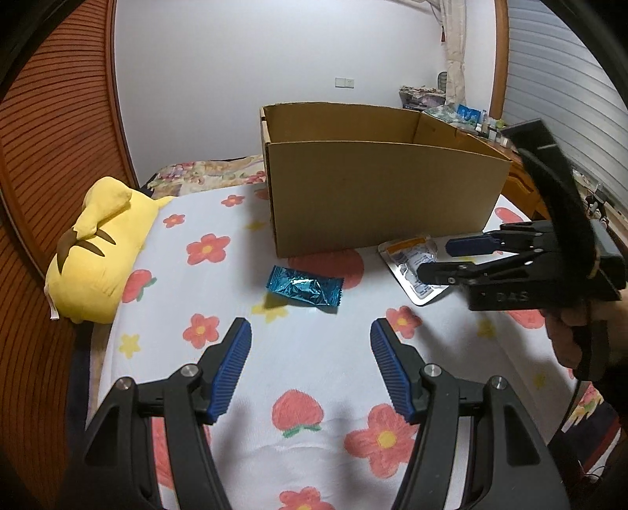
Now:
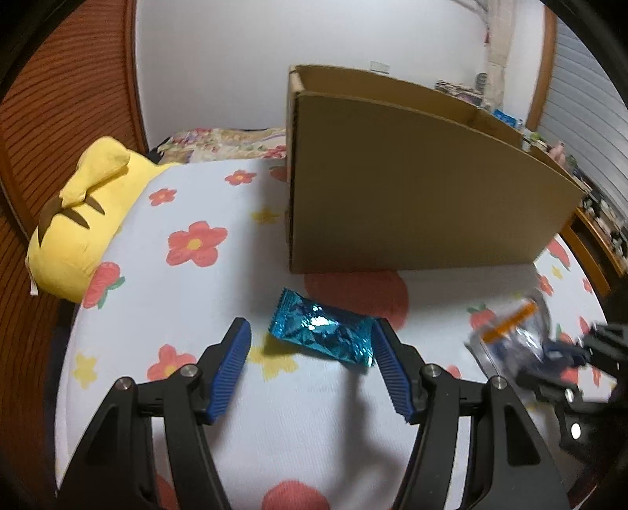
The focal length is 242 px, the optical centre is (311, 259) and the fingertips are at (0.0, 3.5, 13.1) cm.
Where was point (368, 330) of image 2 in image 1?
[335, 286]
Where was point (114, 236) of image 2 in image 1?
[139, 253]
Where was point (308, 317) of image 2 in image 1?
[292, 279]
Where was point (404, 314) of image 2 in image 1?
[360, 276]
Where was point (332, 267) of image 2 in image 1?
[306, 250]
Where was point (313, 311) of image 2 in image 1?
[295, 276]
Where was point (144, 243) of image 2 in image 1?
[167, 254]
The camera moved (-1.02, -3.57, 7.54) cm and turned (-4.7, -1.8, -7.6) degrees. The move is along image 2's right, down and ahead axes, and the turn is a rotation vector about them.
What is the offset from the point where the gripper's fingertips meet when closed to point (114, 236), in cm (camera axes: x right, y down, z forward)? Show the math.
In image 1: (139, 253)
Lens distortion: too large to triangulate
Depth by eye ≈ 18.0 cm
Right of the camera ≈ -19.7 cm
Down from the camera ≈ -2.3 cm
Offset = (right, down, depth) − fingertips = (-19.7, -2.3, 18.0) − (0.0, 3.5, 13.1) = (-19.7, -5.8, 4.9) cm
Between the fingers? no
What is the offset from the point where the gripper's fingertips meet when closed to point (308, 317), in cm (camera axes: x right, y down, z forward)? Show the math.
In image 1: (292, 279)
Lens distortion: small
Without the rotation = (292, 279) rotated by (4.7, 1.8, 7.6) degrees = (299, 257)
Parallax in y = 257 − 317 = -60 px
Pixels from centre = 257 − 259 = -2 px
Depth = (focal length × move down − pixels from centre × move ahead) / parallax = (242 × (-3.57) − (-2) × 7.54) / (-60) = (-863.94 − (-15.08)) / (-60) = -848.86 / (-60) = 14.1 cm
Right of the camera = (x − centre x) × depth / focal length = (308 − 311) × 14.1 / 242 = -0.2 cm
Down from the camera = (y − centre y) × depth / focal length = (317 − 259) × 14.1 / 242 = 3.4 cm
Offset = (right, down, depth) − fingertips = (-0.2, 3.4, 14.1) − (0.0, 3.5, 13.1) = (-0.2, -0.1, 1.0) cm
Between the fingers? maybe
